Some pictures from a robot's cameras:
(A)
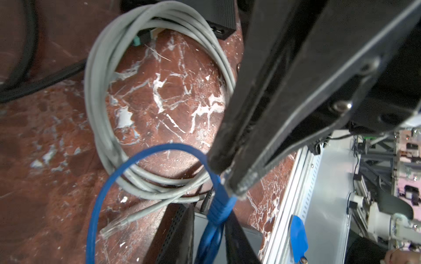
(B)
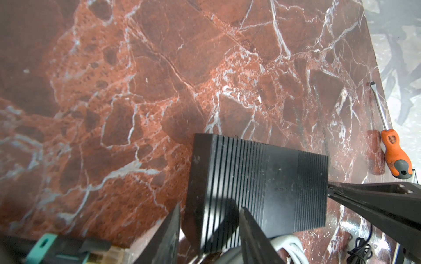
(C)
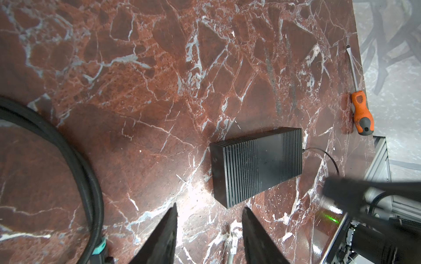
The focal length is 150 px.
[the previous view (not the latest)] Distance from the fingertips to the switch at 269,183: 0.05 m.
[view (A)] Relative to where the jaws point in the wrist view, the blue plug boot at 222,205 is 0.02 m up.
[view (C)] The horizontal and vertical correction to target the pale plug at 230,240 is 0.03 m right and 0.13 m down.
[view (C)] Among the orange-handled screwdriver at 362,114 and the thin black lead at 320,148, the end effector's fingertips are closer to the thin black lead.
